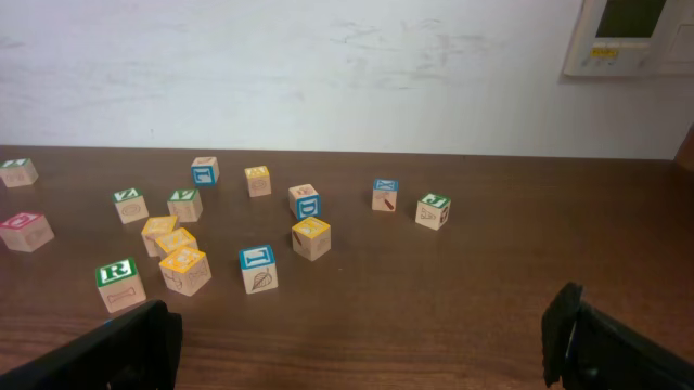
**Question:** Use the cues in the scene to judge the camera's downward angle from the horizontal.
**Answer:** ~30°

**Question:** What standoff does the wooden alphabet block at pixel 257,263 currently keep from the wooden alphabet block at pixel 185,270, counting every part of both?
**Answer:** ~3.1 cm

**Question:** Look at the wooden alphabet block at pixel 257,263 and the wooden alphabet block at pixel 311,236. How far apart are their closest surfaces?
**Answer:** ~3.7 cm

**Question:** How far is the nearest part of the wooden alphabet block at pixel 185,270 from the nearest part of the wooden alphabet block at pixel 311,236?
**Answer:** ~8.6 cm

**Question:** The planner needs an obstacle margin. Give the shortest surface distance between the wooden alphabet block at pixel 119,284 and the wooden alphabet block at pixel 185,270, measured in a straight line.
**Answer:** ~1.7 cm

